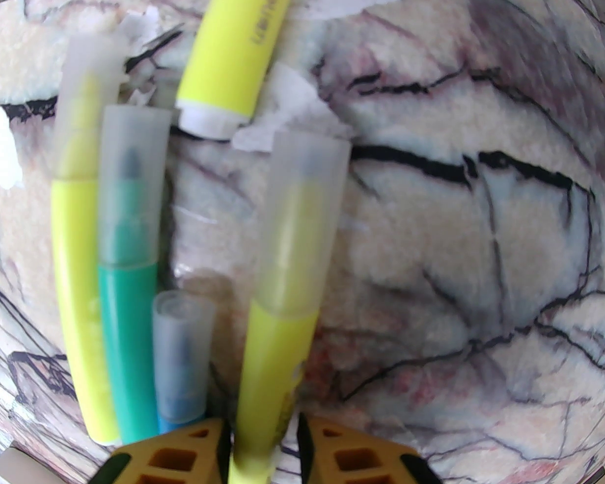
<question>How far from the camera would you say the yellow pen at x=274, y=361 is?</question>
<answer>roughly 68 millimeters</answer>
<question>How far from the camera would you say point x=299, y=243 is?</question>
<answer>roughly 62 millimeters</answer>
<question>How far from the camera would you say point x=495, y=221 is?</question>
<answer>roughly 71 millimeters</answer>
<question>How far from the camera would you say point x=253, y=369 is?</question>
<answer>roughly 69 millimeters</answer>
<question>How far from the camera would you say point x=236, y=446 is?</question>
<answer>roughly 79 millimeters</answer>
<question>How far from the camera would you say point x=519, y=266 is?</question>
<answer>roughly 74 millimeters</answer>
